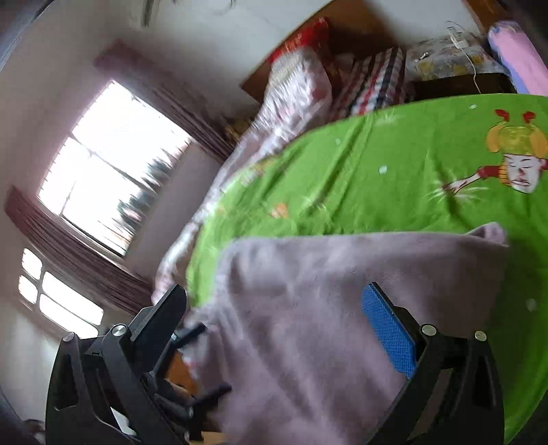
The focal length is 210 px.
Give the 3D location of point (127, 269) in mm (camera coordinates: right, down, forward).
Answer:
(-1495, 431, 1746)

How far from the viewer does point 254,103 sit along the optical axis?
1987mm

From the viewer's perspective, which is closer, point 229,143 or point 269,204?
point 269,204

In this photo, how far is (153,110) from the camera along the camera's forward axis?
1773 millimetres

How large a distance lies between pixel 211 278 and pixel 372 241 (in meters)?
0.42

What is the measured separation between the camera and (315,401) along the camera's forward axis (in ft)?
0.36

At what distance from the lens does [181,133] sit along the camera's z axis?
2.10 metres

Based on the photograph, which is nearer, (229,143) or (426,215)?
(426,215)

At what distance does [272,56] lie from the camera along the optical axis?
1269 mm

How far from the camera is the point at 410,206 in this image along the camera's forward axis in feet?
0.63

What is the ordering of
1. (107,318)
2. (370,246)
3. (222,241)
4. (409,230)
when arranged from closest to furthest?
(370,246) < (409,230) < (222,241) < (107,318)

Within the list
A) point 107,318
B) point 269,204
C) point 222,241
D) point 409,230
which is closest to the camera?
point 409,230

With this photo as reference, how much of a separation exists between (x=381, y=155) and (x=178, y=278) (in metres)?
0.99

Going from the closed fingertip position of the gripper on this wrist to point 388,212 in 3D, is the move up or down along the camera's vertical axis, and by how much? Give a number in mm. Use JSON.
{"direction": "up", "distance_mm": 54}

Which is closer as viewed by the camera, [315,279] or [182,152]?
[315,279]

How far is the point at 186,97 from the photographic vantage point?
6.300 ft

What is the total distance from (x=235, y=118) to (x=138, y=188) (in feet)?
4.52

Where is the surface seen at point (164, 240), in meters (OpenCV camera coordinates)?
(-1.144, 0.134, 1.999)

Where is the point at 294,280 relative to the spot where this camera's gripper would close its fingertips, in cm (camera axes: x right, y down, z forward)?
(1.6, 1.1, 5.7)

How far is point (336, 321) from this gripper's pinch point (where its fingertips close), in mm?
55

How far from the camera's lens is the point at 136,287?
1.68 m

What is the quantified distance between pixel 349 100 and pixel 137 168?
7.038ft

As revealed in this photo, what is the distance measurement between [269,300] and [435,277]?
0.14 m

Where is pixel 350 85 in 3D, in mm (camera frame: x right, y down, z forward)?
(408, -760, 895)

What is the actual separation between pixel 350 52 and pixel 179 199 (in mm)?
2057

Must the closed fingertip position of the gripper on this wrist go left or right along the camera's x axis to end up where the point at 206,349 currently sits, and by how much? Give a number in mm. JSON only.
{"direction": "left", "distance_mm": 89}

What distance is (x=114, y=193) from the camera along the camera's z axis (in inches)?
70.35
